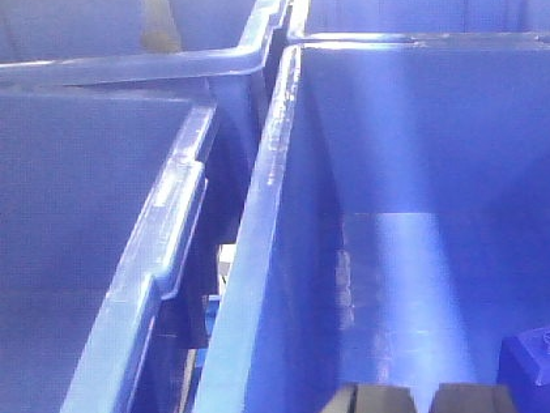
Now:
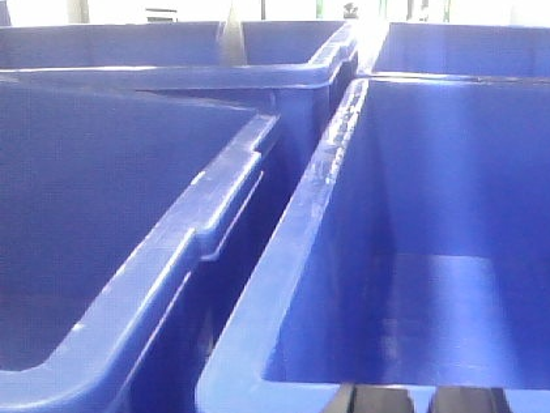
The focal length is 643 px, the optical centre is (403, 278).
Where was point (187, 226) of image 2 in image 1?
[145, 271]
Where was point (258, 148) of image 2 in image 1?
[199, 154]
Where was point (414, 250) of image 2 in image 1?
[361, 210]
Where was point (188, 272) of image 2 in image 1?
[153, 317]
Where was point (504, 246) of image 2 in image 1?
[447, 200]
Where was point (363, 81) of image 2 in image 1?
[296, 49]
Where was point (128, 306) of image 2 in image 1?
[107, 375]
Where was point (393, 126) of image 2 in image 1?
[331, 92]
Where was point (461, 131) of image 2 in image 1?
[398, 94]
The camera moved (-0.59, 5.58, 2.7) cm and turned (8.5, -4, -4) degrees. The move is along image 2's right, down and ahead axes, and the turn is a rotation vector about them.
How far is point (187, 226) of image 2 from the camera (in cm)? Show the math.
Match in image 1: (145, 271)
Lens distortion: small
Without the rotation = (145, 271) rotated by (-8.5, 4, 4) degrees = (192, 350)
Parallax in y = 350 - 226 = 124 px
Pixels from centre = 350 - 278 = 72 px
Depth = (focal length × move down - pixels from centre × move ahead) / parallax = (643 × 5.58 - 72 × 2.7) / 124 = (3587.94 - 194.4) / 124 = 3393.54 / 124 = 27.4 cm
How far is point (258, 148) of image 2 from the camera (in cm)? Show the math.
Match in image 1: (199, 154)
Lens distortion: small
Without the rotation = (199, 154) rotated by (-8.5, 4, 4) degrees = (256, 240)
Parallax in y = 240 - 148 = 92 px
Pixels from centre = 240 - 278 = -38 px
Depth = (focal length × move down - pixels from centre × move ahead) / parallax = (643 × 5.58 - (-38) × 2.7) / 92 = (3587.94 - (-102.6)) / 92 = 3690.54 / 92 = 40.1 cm
